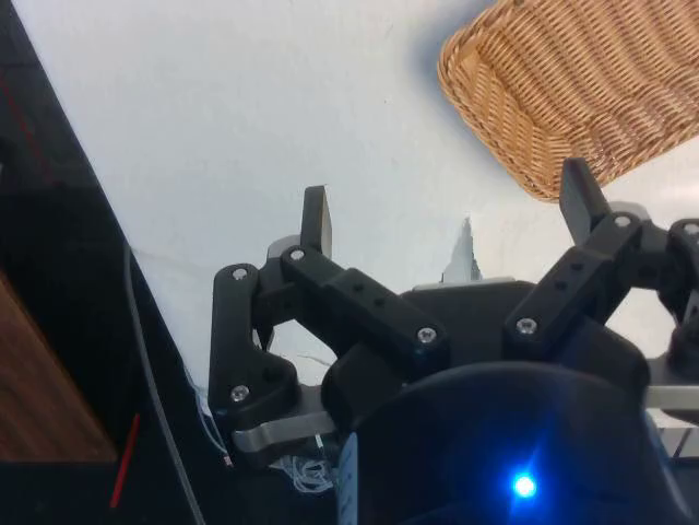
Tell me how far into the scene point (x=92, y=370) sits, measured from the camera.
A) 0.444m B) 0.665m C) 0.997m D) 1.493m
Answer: D
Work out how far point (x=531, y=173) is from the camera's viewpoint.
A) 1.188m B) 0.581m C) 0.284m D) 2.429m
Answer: B
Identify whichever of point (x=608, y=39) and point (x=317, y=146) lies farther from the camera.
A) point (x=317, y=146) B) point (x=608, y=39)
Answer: A
